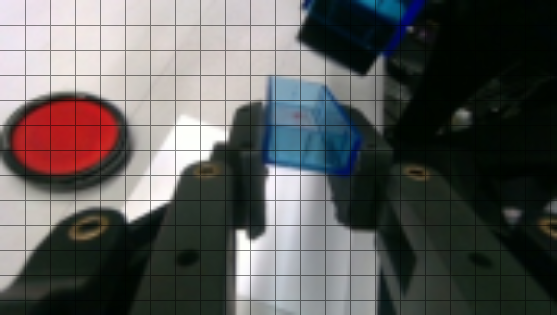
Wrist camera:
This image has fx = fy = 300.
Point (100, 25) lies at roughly 25.1 centimeters from the camera.
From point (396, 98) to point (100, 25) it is 122.1 centimeters.
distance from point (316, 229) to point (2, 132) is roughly 20.3 centimeters
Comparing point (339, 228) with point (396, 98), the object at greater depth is point (396, 98).
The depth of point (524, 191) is 29.0 centimeters.
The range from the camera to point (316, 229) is 20.7 centimeters.
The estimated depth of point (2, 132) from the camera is 17.0 centimeters.
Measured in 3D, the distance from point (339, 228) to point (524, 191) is 21.2 centimeters.
